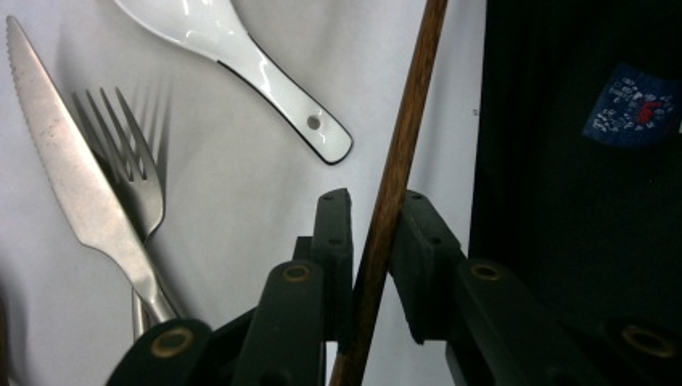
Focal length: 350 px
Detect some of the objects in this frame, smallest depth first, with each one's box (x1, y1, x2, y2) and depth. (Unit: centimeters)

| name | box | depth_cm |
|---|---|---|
| silver knife | [6, 16, 175, 322] | 14.3 |
| silver fork | [72, 87, 164, 339] | 15.7 |
| white ceramic spoon | [116, 0, 352, 164] | 16.0 |

